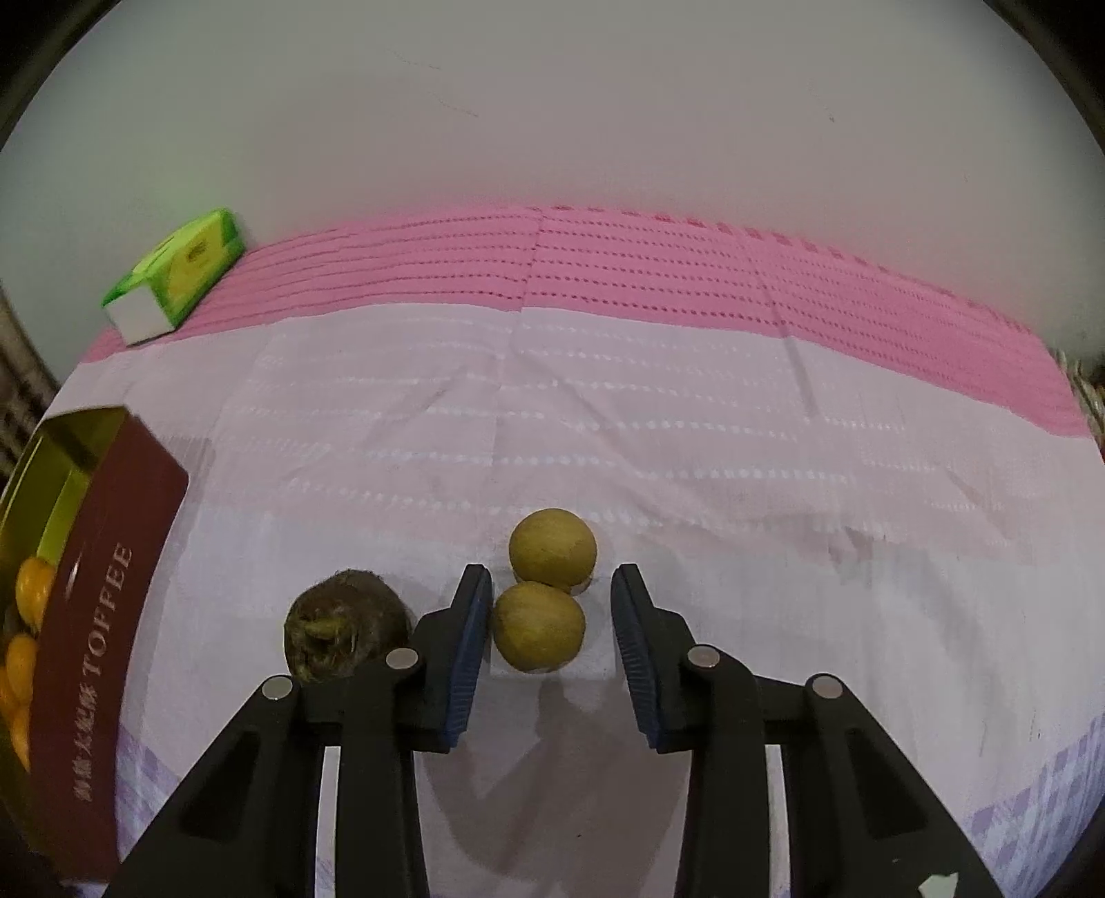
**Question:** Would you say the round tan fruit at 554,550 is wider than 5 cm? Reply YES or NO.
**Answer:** NO.

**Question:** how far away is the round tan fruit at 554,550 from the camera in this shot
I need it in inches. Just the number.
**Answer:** 4.6

